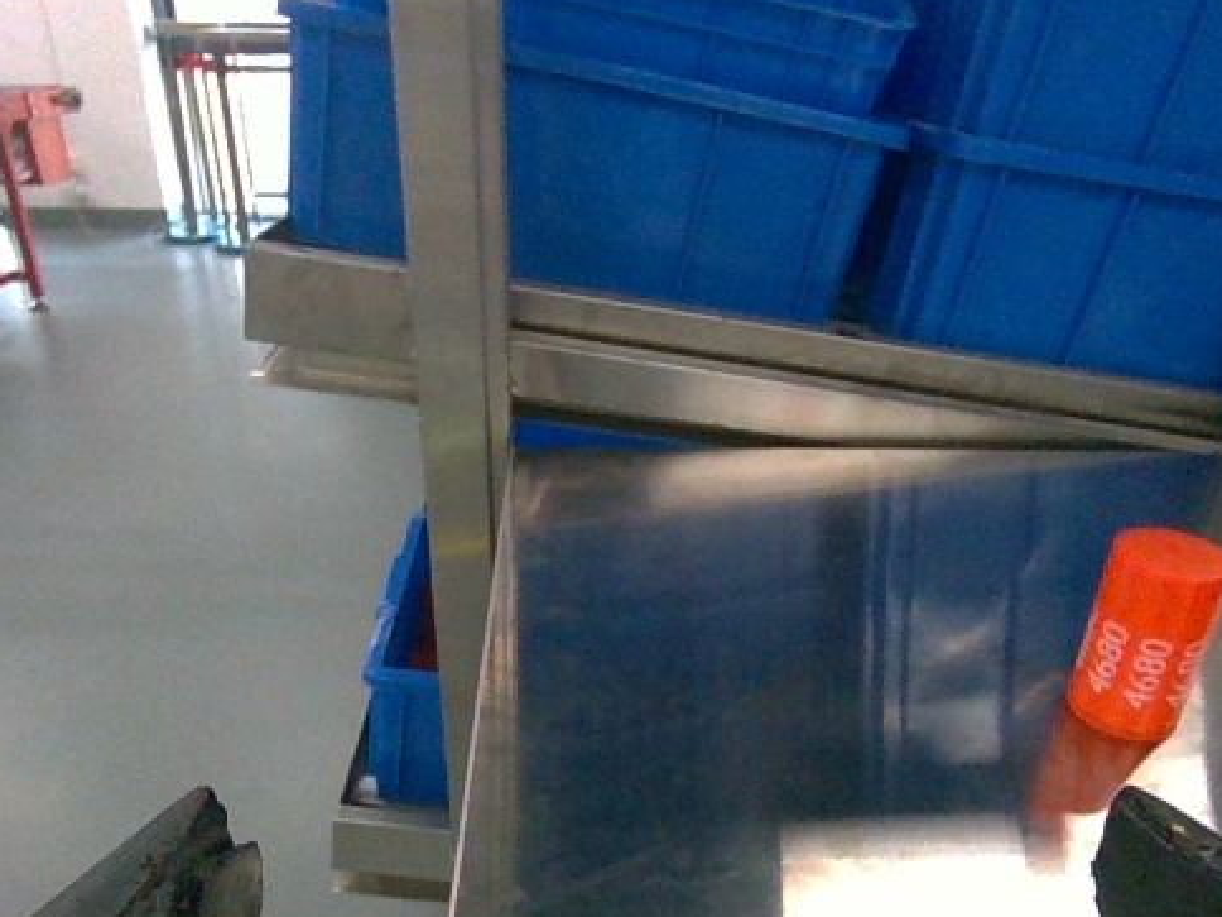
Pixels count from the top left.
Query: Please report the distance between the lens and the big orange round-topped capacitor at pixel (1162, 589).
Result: 40.8 cm
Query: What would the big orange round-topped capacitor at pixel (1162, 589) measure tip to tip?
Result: 9.1 cm
